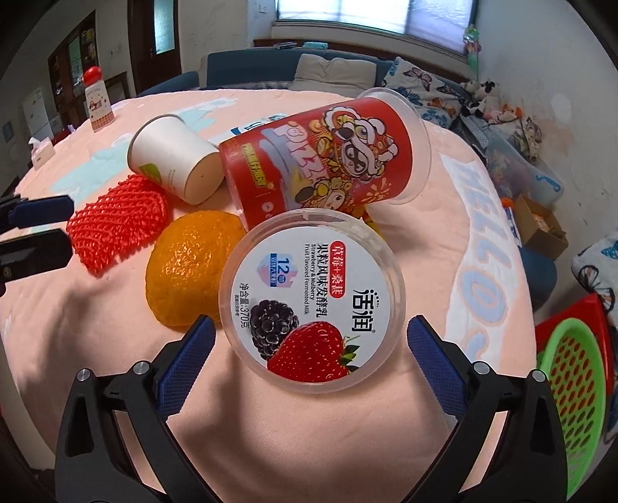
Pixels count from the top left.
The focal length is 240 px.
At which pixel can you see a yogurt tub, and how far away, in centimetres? (x=312, y=298), 10.2 cm
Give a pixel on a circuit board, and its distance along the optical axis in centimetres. No circuit board in view
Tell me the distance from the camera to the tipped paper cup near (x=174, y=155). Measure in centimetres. ~16.2 cm
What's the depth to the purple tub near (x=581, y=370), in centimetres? Purple tub not found
